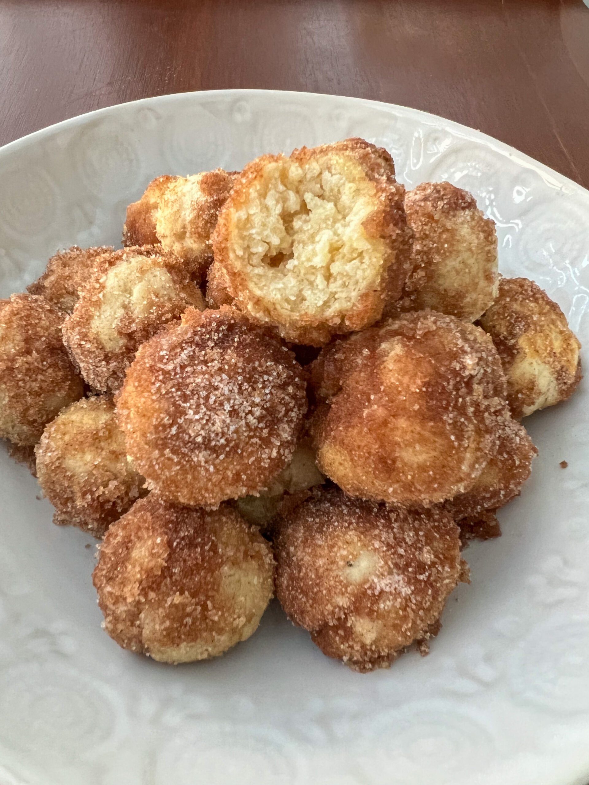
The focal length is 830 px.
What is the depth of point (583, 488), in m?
0.184
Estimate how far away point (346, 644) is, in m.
0.163
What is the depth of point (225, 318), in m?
0.167
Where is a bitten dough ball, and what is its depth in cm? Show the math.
Pixel: (313, 241)
Edge pixels: (237, 307), (393, 169)
Span in pixels = √((393 − 237)² + (307 − 169)²) = 208 px
Real span ≈ 3.9 cm
Depth = focal length × real span ÷ span in pixels = 830 × 3.9 ÷ 208 = 15.6 cm
